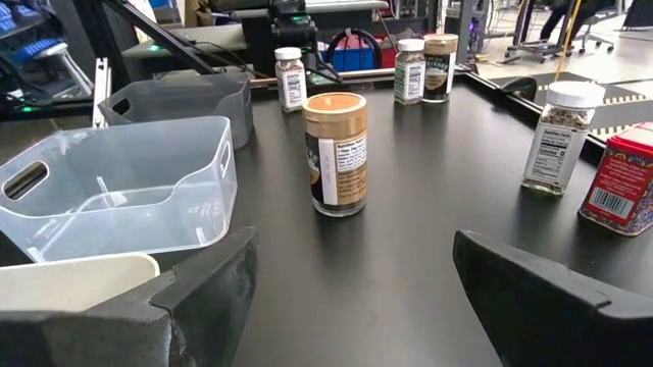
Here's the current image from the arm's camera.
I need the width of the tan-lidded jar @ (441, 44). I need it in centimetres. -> 5.1
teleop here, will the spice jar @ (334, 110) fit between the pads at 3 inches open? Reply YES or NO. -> YES
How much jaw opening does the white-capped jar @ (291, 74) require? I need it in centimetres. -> 4.9
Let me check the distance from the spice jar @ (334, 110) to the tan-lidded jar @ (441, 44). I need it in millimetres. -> 397
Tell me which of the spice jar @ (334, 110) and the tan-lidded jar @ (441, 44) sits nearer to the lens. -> spice jar
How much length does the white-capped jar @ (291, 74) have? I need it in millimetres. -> 110
